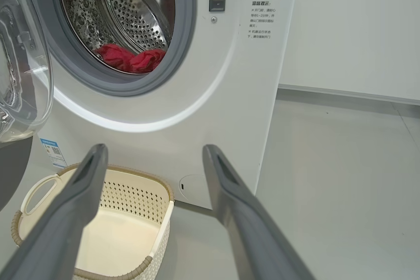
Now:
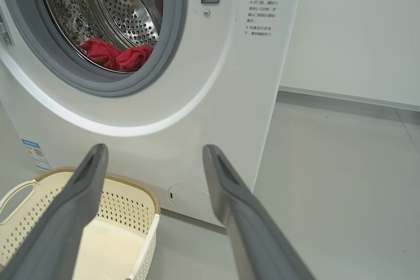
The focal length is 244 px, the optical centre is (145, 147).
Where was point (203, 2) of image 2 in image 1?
[210, 10]
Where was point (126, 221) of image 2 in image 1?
[141, 212]
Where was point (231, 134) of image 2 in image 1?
[237, 127]
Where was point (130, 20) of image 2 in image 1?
[138, 25]
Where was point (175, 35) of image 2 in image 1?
[186, 40]
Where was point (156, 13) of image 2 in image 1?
[163, 18]
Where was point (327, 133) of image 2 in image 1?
[328, 127]
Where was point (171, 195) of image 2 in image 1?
[182, 186]
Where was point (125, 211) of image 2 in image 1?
[139, 202]
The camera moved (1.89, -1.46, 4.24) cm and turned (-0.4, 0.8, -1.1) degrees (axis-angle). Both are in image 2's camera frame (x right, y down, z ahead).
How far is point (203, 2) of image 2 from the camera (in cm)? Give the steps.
Match in image 1: (210, 10)
Lens distortion: small
With the camera's turn undone = (210, 10) rotated by (0.4, -0.8, 1.1) degrees = (209, 10)
Shift in y = 10 - 2 = 8 px, too small to triangulate
Depth by eye: about 29.4 cm
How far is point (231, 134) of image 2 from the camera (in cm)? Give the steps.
Match in image 1: (237, 127)
Lens distortion: small
With the camera's turn undone = (237, 127) rotated by (0.4, -0.8, 1.1) degrees = (234, 127)
Shift in y = 127 - 134 = -7 px, too small to triangulate
Depth by eye: about 37.2 cm
